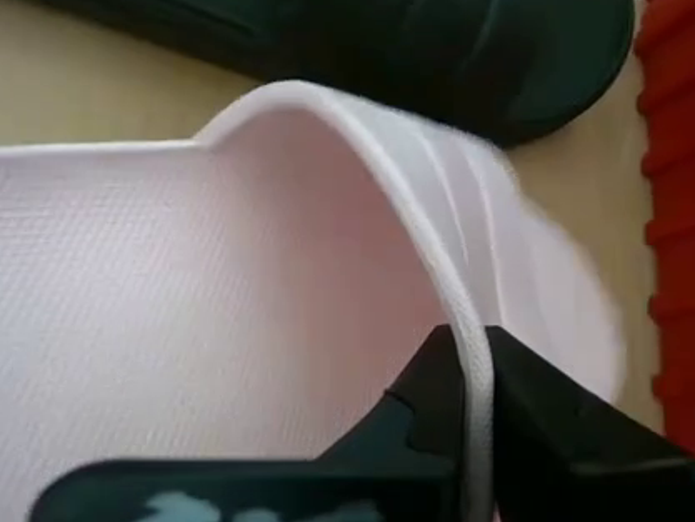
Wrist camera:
Depth reading at point [242, 147]? [centimeters] Round it. Roughly 14 centimetres.
I'd like to know which is nearer the camera: point [339, 84] or point [44, 192]. Point [44, 192], I think.
How far into the scene is point [285, 424], counting from the camera? [centimeters] Round it. It's about 14 centimetres away.
If you measured straight from point [87, 287] to point [242, 147] with a ruler, what would you get? [centimeters] Round it. It comes to 5 centimetres.
How far is point [322, 301] from me, looking through this camera? [centimeters] Round it. It's roughly 14 centimetres from the lens.
Can you measure point [44, 192] to point [285, 424]? [centimeters] Round it. Straight line: 8 centimetres.
Report the depth value at point [109, 407]. [centimeters] Round it. It's roughly 14 centimetres from the lens.
Quick one: depth of point [87, 287]? [centimeters] Round it. Around 14 centimetres.
